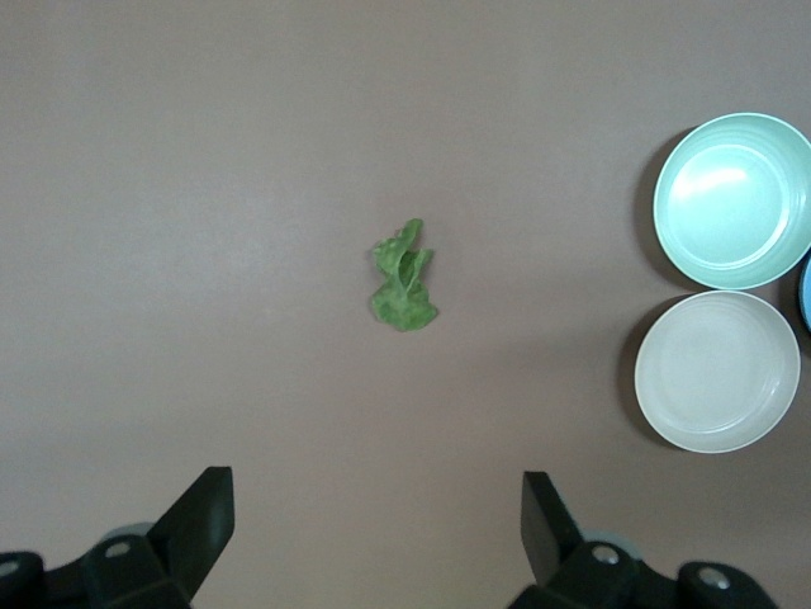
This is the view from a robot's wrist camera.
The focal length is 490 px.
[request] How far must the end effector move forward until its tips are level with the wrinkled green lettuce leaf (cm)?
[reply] 39.1
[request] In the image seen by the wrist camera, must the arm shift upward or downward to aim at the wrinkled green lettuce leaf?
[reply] up
